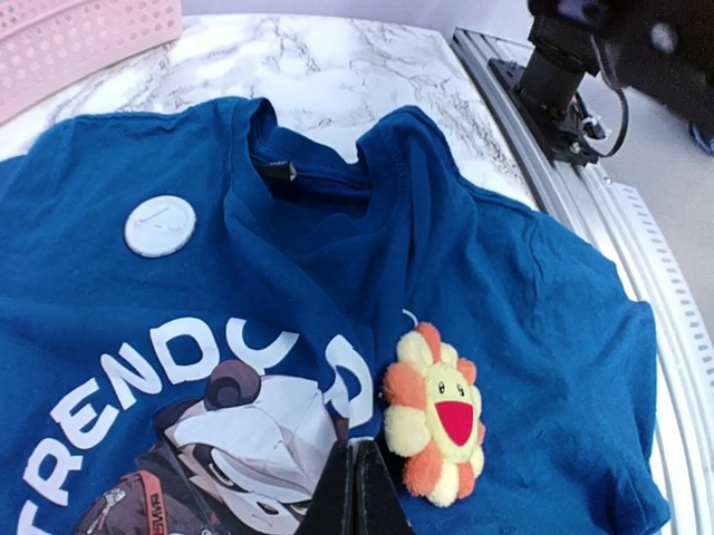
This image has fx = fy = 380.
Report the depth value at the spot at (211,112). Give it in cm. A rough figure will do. 24
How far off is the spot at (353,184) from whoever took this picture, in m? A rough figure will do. 0.22
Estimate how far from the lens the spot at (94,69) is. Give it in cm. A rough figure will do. 28
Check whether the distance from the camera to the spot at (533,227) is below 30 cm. yes
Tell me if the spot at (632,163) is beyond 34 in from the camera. no
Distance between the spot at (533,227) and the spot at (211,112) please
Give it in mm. 235
